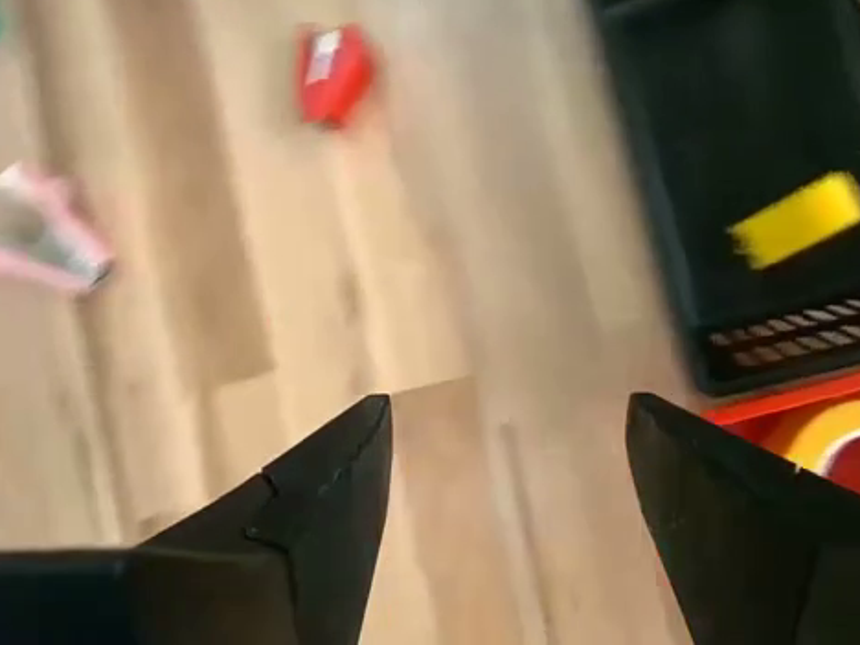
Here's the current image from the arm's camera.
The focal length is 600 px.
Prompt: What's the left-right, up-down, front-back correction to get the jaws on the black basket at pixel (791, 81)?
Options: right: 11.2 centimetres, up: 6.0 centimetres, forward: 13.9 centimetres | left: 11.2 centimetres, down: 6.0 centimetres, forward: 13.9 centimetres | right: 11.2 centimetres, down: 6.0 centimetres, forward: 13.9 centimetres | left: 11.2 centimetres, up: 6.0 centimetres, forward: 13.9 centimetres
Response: right: 11.2 centimetres, up: 6.0 centimetres, forward: 13.9 centimetres

